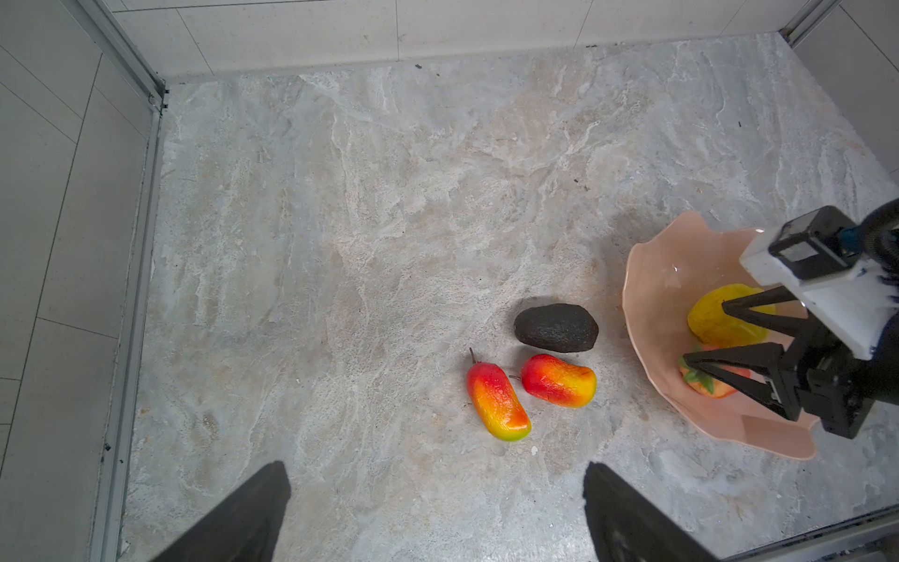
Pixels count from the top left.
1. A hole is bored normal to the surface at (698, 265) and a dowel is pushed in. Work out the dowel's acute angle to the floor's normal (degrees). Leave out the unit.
26
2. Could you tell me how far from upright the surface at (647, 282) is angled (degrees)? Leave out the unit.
56
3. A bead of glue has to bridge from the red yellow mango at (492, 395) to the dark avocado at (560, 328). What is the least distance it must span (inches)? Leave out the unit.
1.8
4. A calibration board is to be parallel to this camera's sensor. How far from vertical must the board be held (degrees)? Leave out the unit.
68
